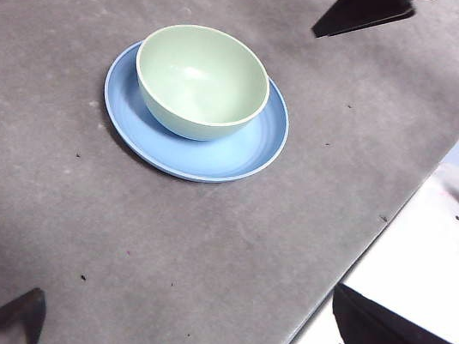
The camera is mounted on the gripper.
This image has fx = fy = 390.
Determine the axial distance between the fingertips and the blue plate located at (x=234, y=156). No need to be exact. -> roughly 30 centimeters
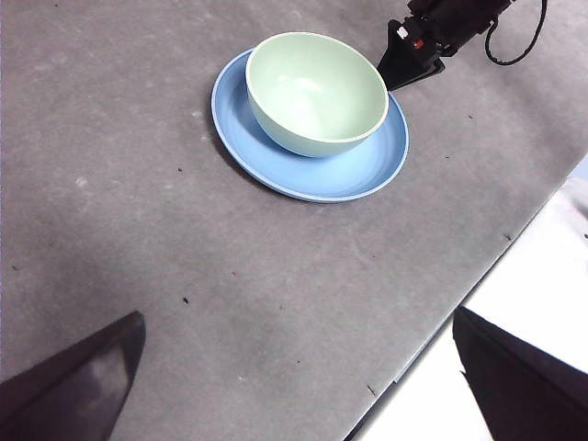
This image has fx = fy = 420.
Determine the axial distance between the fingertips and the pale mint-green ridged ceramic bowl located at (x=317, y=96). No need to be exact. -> roughly 37 centimeters
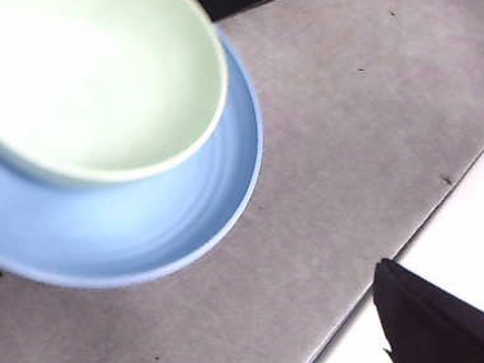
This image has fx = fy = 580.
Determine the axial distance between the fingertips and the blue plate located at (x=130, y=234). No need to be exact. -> roughly 17 centimeters
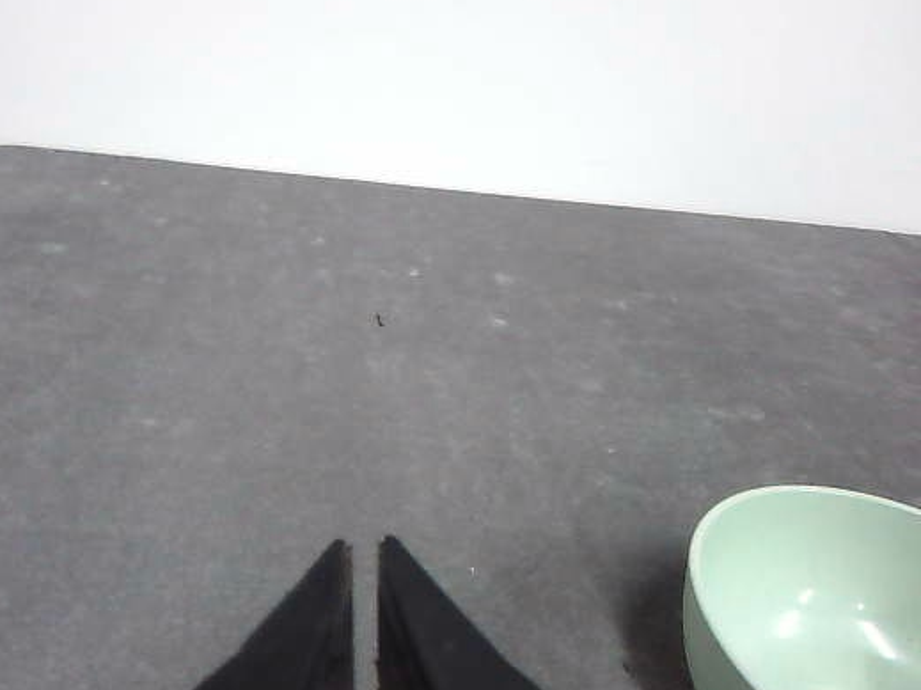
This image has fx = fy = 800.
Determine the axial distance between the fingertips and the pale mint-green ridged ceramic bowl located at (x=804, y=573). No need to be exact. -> roughly 14 centimeters
